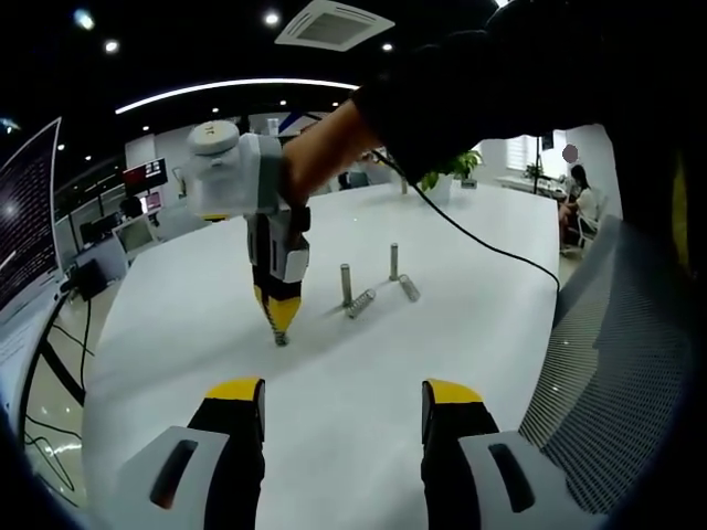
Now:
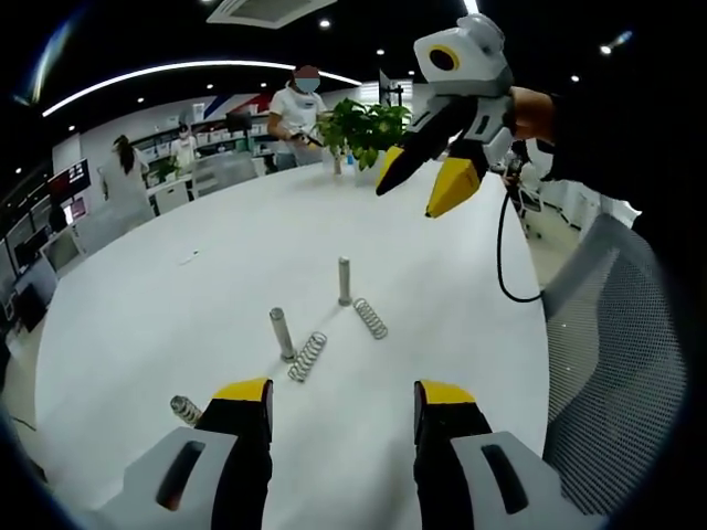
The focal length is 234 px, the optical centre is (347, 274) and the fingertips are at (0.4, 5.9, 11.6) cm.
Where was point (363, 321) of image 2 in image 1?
[404, 289]
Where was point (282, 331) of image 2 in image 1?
[346, 282]
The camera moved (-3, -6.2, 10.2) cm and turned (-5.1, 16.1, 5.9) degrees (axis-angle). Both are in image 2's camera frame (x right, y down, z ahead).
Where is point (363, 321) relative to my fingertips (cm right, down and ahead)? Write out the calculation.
Same point in image 1: (404, 289)
Lens distortion: small
Corrected for the turn = (404, 289) rotated by (5.1, -16.1, -5.9) degrees = (337, 265)
Parallax in y = 265 − 321 = -56 px
Pixels from centre = 265 − 274 = -9 px
Depth = (focal length × move down − pixels from centre × move ahead) ÷ parallax = (234 × (-6.2) − (-9) × 10.2) ÷ (-56) = (-1450.8 − (-91.8)) ÷ (-56) = -1359 ÷ (-56) = 24.3 cm
Right of the camera = (x − centre x) × depth ÷ focal length = (363 − 347) × 24.3 ÷ 234 = 1.7 cm
Down from the camera = (y − centre y) × depth ÷ focal length = (321 − 274) × 24.3 ÷ 234 = 4.9 cm
Offset = (right, down, depth) − fingertips = (1.7, 4.9, 24.3) − (0.4, 5.9, 11.6) = (1.3, -1.0, 12.7) cm
If I closed now, would that point be between the fingertips? no
